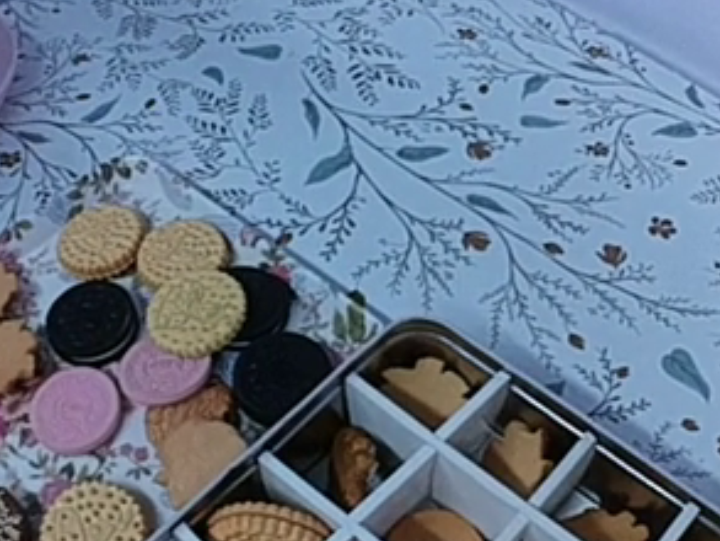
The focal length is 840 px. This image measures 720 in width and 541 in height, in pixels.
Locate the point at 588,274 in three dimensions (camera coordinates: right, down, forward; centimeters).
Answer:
(11.9, 0.1, 42.7)

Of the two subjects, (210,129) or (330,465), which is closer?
(330,465)

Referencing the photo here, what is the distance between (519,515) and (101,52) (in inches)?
17.45

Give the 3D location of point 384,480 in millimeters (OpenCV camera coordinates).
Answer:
(9, 82, 323)

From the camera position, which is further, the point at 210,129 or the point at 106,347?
the point at 210,129

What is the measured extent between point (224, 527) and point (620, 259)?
25.8cm

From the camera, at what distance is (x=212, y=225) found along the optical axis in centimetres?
43.4

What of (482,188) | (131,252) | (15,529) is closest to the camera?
(15,529)

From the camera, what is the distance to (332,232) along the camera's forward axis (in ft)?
1.472

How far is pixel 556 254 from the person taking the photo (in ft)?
1.435

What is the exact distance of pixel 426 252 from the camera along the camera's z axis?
0.438m

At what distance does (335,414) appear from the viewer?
0.328m

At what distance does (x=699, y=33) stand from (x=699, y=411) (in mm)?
311

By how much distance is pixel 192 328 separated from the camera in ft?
1.240

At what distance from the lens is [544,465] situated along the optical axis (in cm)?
31.1

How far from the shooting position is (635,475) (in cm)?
30.1

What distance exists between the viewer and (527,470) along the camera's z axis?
0.311m

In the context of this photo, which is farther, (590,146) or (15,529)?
(590,146)

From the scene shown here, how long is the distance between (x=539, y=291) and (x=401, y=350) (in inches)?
4.15

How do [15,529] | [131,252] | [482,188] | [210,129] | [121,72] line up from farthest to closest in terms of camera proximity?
[121,72], [210,129], [482,188], [131,252], [15,529]

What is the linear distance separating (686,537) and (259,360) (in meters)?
0.199

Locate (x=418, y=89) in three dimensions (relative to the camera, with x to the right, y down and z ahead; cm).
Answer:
(3.7, -11.7, 53.3)

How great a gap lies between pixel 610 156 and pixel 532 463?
244 millimetres
